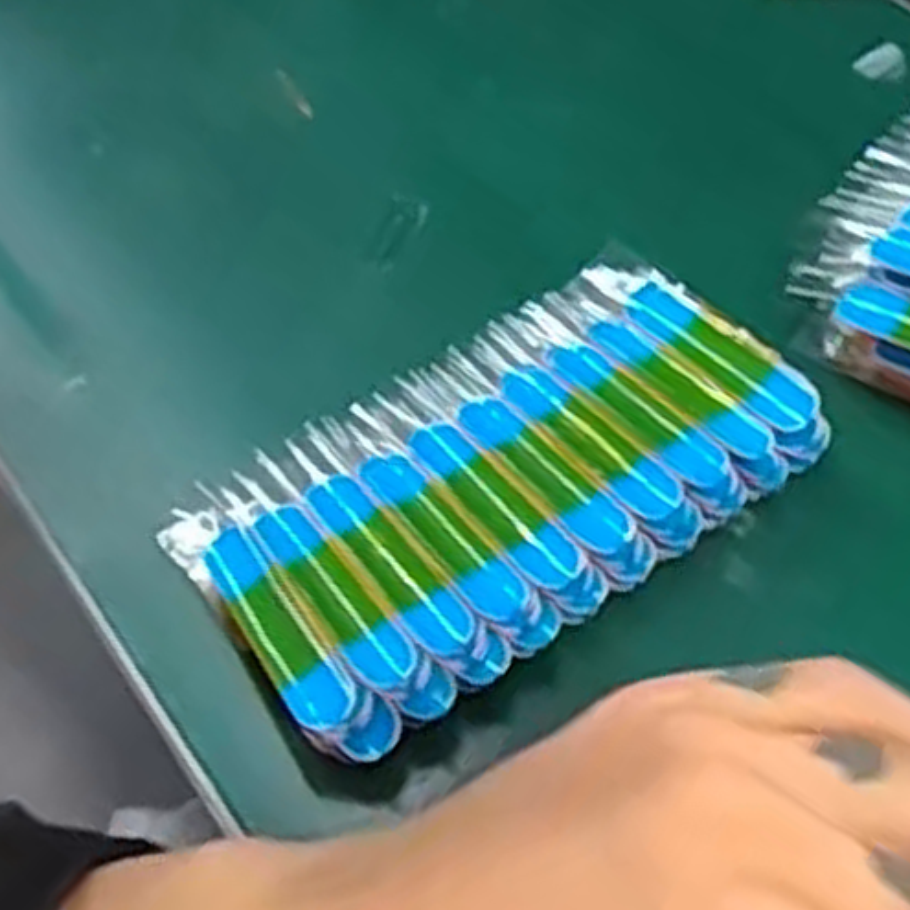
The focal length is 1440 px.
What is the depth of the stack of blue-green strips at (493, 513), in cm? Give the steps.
Endpoints: (250, 658), (740, 326)
Physical size ≈ 15.1 cm
Size in the image = √((740 − 250)² + (658 − 326)²) = 592 px
Depth = focal length × physical size / size in the image = 1440 × 15.1 / 592 = 36.7 cm
